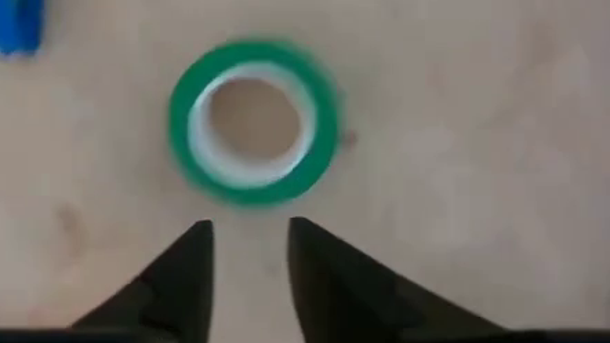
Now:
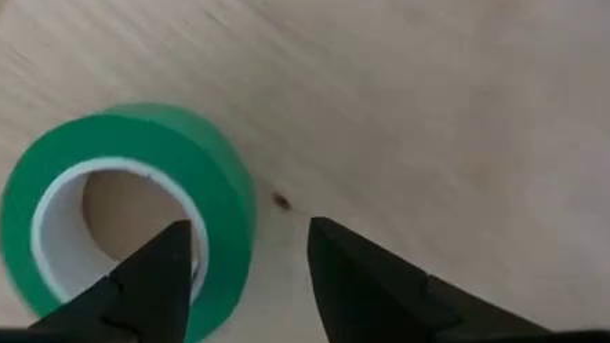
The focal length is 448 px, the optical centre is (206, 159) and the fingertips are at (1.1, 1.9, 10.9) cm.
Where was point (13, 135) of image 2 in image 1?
[186, 29]
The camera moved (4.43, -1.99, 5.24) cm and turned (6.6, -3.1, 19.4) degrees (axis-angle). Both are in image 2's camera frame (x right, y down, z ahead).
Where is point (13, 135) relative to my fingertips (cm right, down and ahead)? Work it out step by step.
Match in image 1: (186, 29)
Lens distortion: small
Without the rotation = (186, 29) rotated by (-6.6, 3.1, -19.4) degrees = (178, 92)
Disparity in x = 178 − 13 = 165 px
Pixels from centre = 178 − 206 = -28 px
Depth = (focal length × move right − pixels from centre × move ahead) / disparity = (448 × 4.43 − (-28) × 5.24) / 165 = (1984.64 − (-146.72)) / 165 = 2131.36 / 165 = 12.9 cm
Right of the camera = (x − centre x) × depth / focal length = (13 − 206) × 12.9 / 448 = -5.6 cm
Down from the camera = (y − centre y) × depth / focal length = (135 − 159) × 12.9 / 448 = -0.7 cm
Offset = (right, down, depth) − fingertips = (-5.6, -0.7, 12.9) − (1.1, 1.9, 10.9) = (-6.7, -2.6, 2.0) cm
Between the fingers? no
